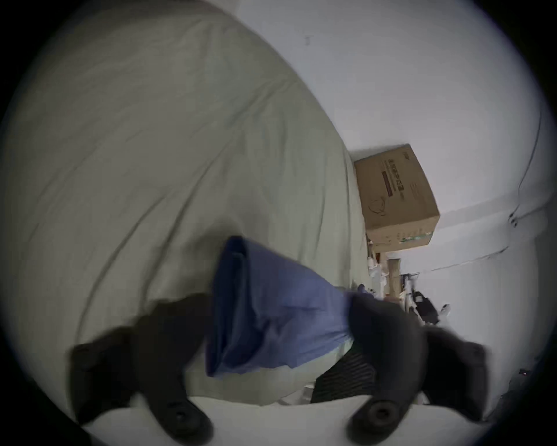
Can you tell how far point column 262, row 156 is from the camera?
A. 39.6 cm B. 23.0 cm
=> B. 23.0 cm
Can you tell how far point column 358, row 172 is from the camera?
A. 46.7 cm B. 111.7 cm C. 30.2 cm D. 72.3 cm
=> B. 111.7 cm
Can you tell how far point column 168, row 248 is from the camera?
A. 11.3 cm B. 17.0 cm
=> A. 11.3 cm
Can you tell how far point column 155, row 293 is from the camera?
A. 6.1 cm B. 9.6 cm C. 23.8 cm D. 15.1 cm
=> B. 9.6 cm
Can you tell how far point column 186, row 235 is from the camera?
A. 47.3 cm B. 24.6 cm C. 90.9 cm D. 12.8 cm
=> D. 12.8 cm
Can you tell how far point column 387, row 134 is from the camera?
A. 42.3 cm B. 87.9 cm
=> B. 87.9 cm
